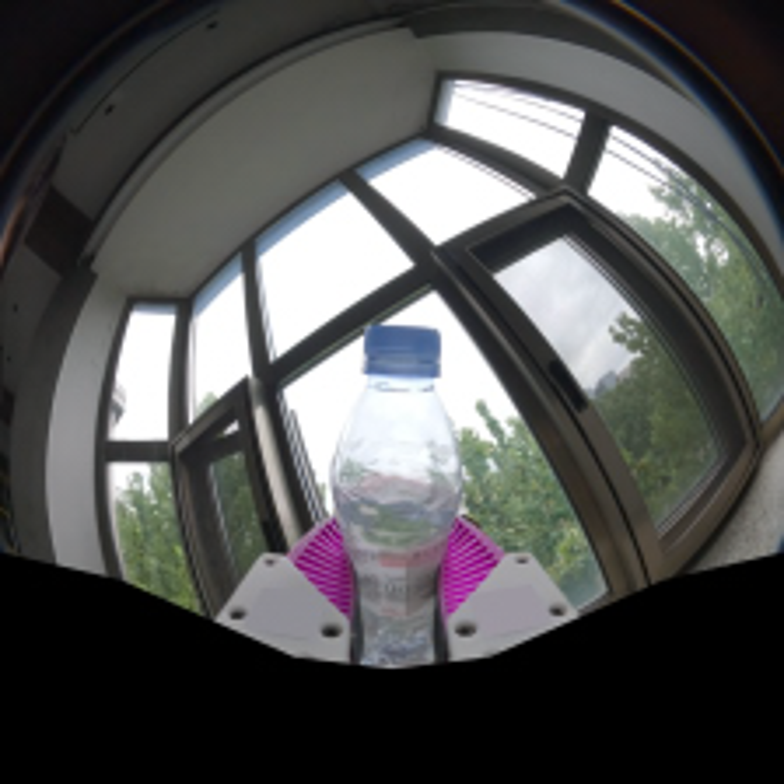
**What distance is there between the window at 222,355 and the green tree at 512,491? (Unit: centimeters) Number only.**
136.7

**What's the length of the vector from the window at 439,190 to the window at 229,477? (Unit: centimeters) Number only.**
144.3

